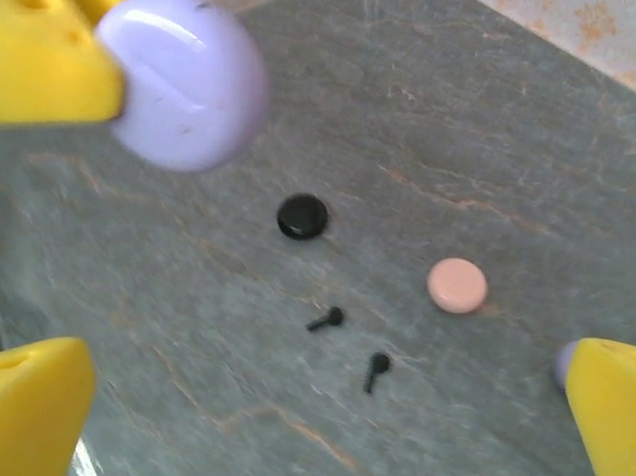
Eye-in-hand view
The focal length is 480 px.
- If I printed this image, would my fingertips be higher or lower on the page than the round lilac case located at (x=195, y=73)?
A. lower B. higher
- A
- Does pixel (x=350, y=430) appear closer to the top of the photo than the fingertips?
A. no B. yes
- A
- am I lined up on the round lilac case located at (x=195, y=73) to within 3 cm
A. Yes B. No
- B
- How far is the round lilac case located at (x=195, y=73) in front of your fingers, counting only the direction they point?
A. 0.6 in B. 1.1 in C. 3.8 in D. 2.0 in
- D
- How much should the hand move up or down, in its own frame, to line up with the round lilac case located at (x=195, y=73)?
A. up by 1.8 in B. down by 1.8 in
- A
